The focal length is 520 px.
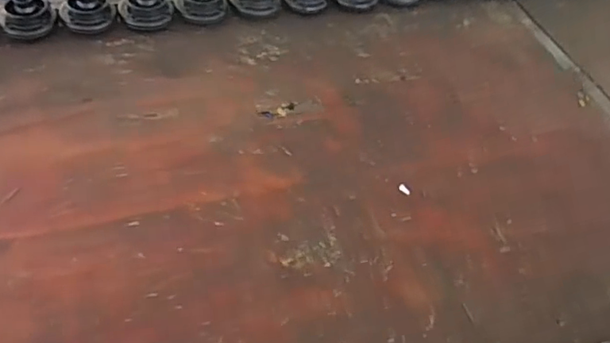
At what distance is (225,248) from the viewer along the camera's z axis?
823 mm

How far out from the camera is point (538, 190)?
3.328 feet

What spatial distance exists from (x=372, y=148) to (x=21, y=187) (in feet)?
2.096

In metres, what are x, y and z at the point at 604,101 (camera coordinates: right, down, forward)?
(0.672, -0.156, 1.227)

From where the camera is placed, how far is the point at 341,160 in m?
0.998

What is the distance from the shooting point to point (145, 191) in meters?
0.881

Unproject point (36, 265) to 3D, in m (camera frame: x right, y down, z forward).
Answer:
(-0.408, 0.143, 0.764)

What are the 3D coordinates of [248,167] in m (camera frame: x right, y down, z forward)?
(-0.104, -0.007, 0.945)

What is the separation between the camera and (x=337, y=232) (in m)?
0.881

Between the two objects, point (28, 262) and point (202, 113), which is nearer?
point (28, 262)

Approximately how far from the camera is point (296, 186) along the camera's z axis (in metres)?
0.933

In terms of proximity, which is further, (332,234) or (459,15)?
(459,15)

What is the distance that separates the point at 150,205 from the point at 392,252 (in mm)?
411

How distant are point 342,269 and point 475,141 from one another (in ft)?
1.370

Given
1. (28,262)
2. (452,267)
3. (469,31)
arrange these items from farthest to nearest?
(469,31), (452,267), (28,262)

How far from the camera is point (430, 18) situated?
137.6cm

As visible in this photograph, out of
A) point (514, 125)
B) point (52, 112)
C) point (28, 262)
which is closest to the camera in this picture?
point (28, 262)

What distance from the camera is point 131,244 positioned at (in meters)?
0.810

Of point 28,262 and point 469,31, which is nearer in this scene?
point 28,262

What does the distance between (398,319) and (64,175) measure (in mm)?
608

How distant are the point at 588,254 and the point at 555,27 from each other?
0.787 metres

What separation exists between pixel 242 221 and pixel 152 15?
622 mm

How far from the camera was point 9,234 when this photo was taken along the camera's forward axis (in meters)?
0.796
